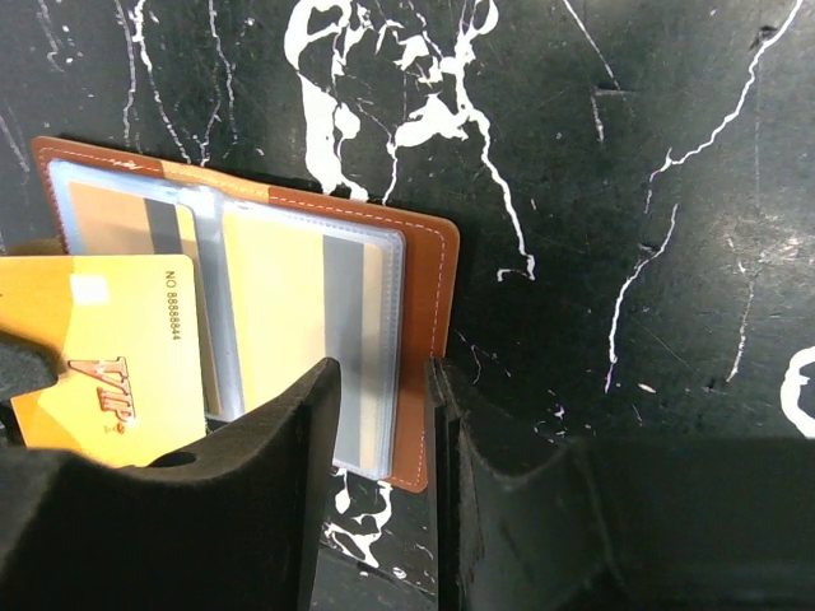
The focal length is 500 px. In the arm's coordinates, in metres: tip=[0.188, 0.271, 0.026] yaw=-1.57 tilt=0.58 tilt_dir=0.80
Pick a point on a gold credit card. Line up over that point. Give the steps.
Gold credit card: pixel (121, 344)
Going straight down, the gripper lands at: (386, 360)
Error right in the picture ≈ -0.077 m
Error up in the picture ≈ 0.002 m
Picture right, in the arm's axes = (cos(yaw), sin(yaw)) = (cos(-1.57), sin(-1.57)) = (0.001, -1.000)
Picture up, in the arm's axes = (-sin(yaw), cos(yaw)) = (1.000, 0.001)
Move = error right × picture right + error up × picture up = -0.077 × (0.001, -1.000) + 0.002 × (1.000, 0.001) = (0.002, 0.077) m
Goal = tip + move = (0.188, 0.271) + (0.002, 0.077) = (0.190, 0.348) m
Length of the move = √(0.002² + 0.077²) = 0.077 m
Already lined up (within 0.02 m)? 0.077 ≥ 0.02, so no
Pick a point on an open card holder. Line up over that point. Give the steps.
Open card holder: pixel (432, 294)
Going straight down, the gripper lands at: (386, 360)
Error right in the picture ≈ 0.012 m
Error up in the picture ≈ 0.024 m
Picture right, in the arm's axes = (cos(yaw), sin(yaw)) = (cos(-1.57), sin(-1.57)) = (0.001, -1.000)
Picture up, in the arm's axes = (-sin(yaw), cos(yaw)) = (1.000, 0.001)
Move = error right × picture right + error up × picture up = 0.012 × (0.001, -1.000) + 0.024 × (1.000, 0.001) = (0.024, -0.012) m
Goal = tip + move = (0.188, 0.271) + (0.024, -0.012) = (0.212, 0.259) m
Length of the move = √(0.024² + (-0.012)²) = 0.027 m
Already lined up (within 0.02 m)? 0.027 ≥ 0.02, so no
